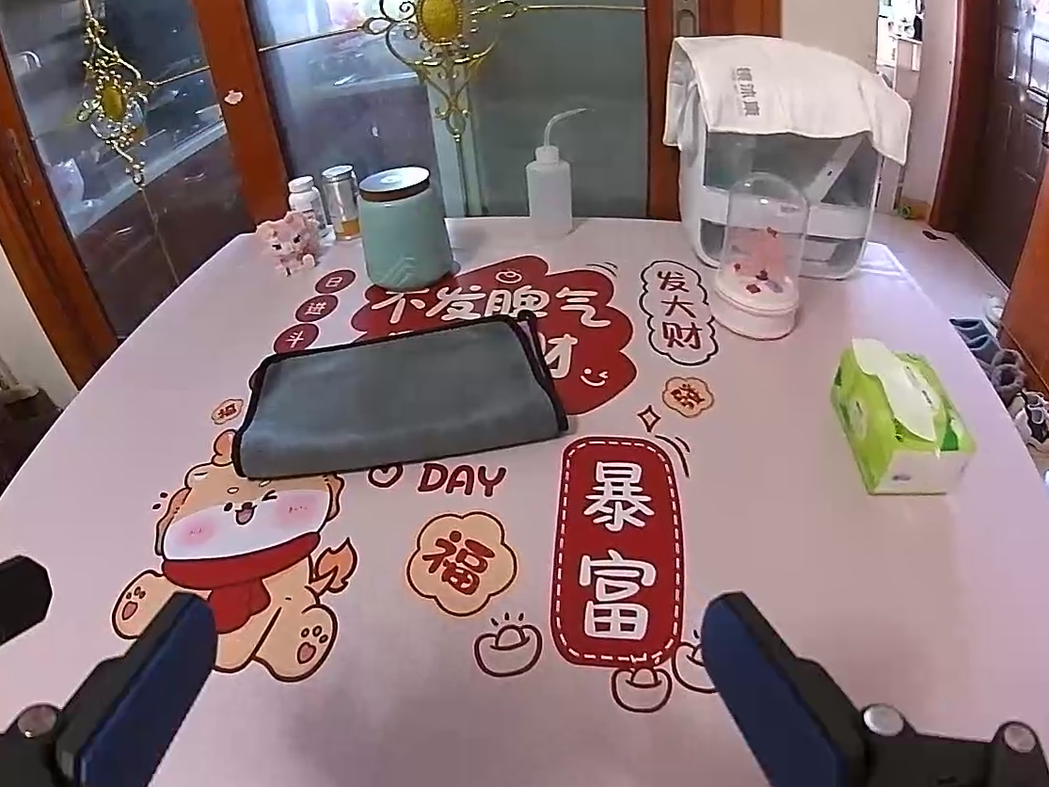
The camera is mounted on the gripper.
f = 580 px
<question>Between the green packet at pixel column 909, row 436 and the teal jar at pixel column 407, row 248, how far is it?
A: 57.3 centimetres
B: 113.2 centimetres</question>
<answer>A</answer>
<question>I'm about to grab the teal jar at pixel column 407, row 248. How wide is it?
A: 19.6 centimetres
B: 10.4 centimetres</question>
<answer>B</answer>
<question>Could you estimate how far the teal jar at pixel column 407, row 248 is from the camera?
A: 67.2 centimetres
B: 14.2 centimetres
C: 30.9 centimetres</question>
<answer>A</answer>
